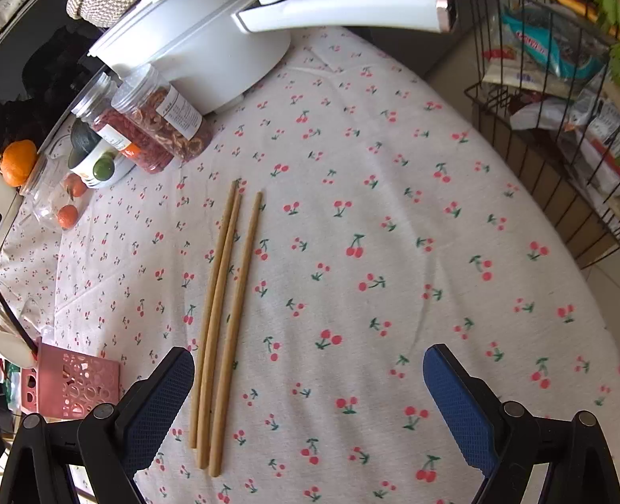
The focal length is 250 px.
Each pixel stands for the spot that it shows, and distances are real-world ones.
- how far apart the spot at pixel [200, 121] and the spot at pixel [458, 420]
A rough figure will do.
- Around 35 cm.
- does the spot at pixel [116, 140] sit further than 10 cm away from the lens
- yes
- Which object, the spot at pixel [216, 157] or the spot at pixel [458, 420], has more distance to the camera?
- the spot at pixel [216, 157]
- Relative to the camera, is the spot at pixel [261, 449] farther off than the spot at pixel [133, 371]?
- no
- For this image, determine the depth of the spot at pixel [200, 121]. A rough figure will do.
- It's about 30 cm away.
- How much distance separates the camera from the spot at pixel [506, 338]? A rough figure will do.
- Its depth is about 14 cm.
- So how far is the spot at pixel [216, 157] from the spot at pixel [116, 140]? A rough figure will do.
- Roughly 13 cm in a straight line.
